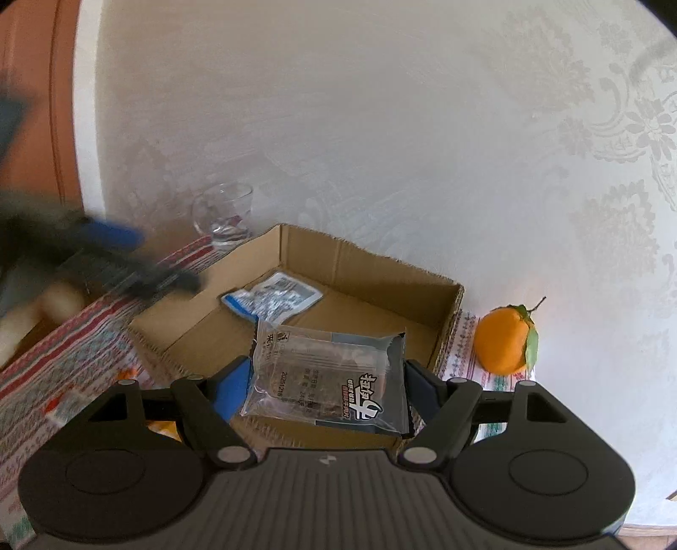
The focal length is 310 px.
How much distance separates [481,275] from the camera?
0.38 meters

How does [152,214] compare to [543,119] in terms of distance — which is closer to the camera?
[543,119]

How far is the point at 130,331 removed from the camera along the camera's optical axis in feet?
0.76

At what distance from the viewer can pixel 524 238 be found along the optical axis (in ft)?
1.09

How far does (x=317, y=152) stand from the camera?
40.8 cm

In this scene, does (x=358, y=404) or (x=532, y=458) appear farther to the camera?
(x=358, y=404)

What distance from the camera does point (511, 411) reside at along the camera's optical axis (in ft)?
0.22

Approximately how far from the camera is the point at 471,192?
1.115 ft

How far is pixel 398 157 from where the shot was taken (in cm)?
36.2

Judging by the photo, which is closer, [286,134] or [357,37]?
[357,37]

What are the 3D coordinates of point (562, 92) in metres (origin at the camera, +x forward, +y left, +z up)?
(0.223, -0.263, 0.222)

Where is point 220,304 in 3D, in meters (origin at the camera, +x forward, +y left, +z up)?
(0.360, 0.126, -0.017)

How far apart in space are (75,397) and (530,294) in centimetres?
55.8

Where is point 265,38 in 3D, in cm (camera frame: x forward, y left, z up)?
(34.6, 8.9, 36.8)

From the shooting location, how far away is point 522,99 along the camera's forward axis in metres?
0.25

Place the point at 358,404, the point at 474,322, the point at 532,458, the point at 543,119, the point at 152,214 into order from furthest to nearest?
the point at 152,214, the point at 474,322, the point at 543,119, the point at 358,404, the point at 532,458

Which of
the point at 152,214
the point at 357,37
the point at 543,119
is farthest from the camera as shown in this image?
the point at 152,214

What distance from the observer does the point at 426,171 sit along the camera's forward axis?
35.5 cm

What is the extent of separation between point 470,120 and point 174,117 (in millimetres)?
520

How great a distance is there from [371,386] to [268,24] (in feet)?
1.59

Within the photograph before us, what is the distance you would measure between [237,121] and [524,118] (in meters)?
0.41

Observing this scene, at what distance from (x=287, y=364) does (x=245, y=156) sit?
0.43 m

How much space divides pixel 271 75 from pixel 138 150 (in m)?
0.41
